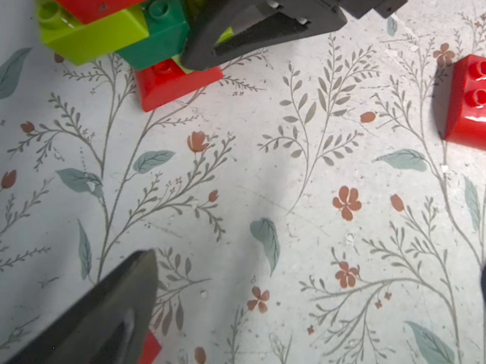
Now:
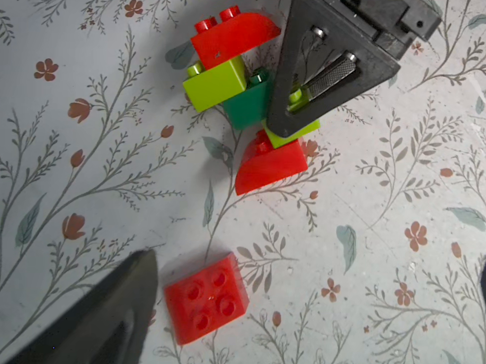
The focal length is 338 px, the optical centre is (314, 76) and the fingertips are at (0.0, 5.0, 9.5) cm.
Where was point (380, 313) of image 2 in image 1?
[322, 306]
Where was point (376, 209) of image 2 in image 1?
[293, 188]
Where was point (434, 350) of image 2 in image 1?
[394, 325]
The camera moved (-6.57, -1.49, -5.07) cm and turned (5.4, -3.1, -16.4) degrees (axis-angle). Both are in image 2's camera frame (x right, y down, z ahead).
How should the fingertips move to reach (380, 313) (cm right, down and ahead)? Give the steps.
Same point in image 1: (322, 306)
Lens distortion: small
With the camera's turn undone = (322, 306) rotated by (-5.4, 3.1, 16.4) degrees = (267, 350)
Disparity in x = 267 − 380 = -113 px
Pixels from centre = 267 − 314 = -47 px
Depth = (focal length × move right − pixels from centre × move ahead) ÷ disparity = (338 × (-6.57) − (-47) × (-5.07)) ÷ (-113) = (-2220.66 − 238.29) ÷ (-113) = -2458.95 ÷ (-113) = 21.8 cm
Right of the camera ≈ 4.3 cm
Down from the camera ≈ 14.4 cm
Offset = (right, down, depth) − fingertips = (4.3, 14.4, 21.8) − (0.0, 5.0, 9.5) = (4.3, 9.4, 12.3) cm
If I closed now, would that point be between the fingertips? no
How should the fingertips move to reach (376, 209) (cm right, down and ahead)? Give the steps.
Same point in image 1: (293, 188)
Lens distortion: small
With the camera's turn undone = (293, 188) rotated by (-5.4, 3.1, 16.4) degrees = (274, 215)
Disparity in x = 274 − 376 = -102 px
Pixels from centre = 274 − 314 = -40 px
Depth = (focal length × move right − pixels from centre × move ahead) ÷ disparity = (338 × (-6.57) − (-40) × (-5.07)) ÷ (-102) = (-2220.66 − 202.8) ÷ (-102) = -2423.46 ÷ (-102) = 23.8 cm
Right of the camera ≈ 4.4 cm
Down from the camera ≈ 8.8 cm
Offset = (right, down, depth) − fingertips = (4.4, 8.8, 23.8) − (0.0, 5.0, 9.5) = (4.4, 3.8, 14.3) cm
If I closed now, would that point be between the fingertips? no
